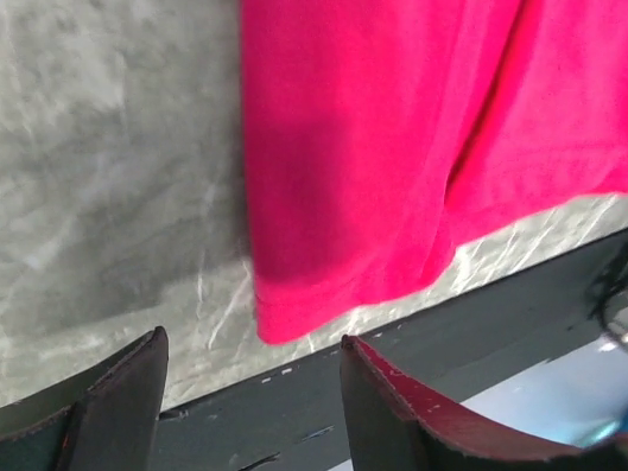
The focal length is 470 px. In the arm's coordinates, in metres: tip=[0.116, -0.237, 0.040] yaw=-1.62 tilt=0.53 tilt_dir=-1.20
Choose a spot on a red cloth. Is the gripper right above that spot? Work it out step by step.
Red cloth: pixel (413, 125)
Going straight down, the gripper lands at: (215, 287)
Offset right in the picture: about 0.063 m
Offset up in the picture: about 0.056 m
Picture right, in the arm's axes = (cos(yaw), sin(yaw)) = (cos(-1.62), sin(-1.62)) = (-0.049, -0.999)
Picture up, in the arm's axes = (-sin(yaw), cos(yaw)) = (0.999, -0.049)
Move = offset right * picture right + offset up * picture up = 0.063 * (-0.049, -0.999) + 0.056 * (0.999, -0.049) = (0.053, -0.066) m
Target = tip + move = (0.116, -0.237) + (0.053, -0.066) = (0.169, -0.303) m
Distance to move = sqrt(0.053^2 + (-0.066)^2) = 0.085 m
Lined up (within 0.02 m)? 0.085 >= 0.02, so no
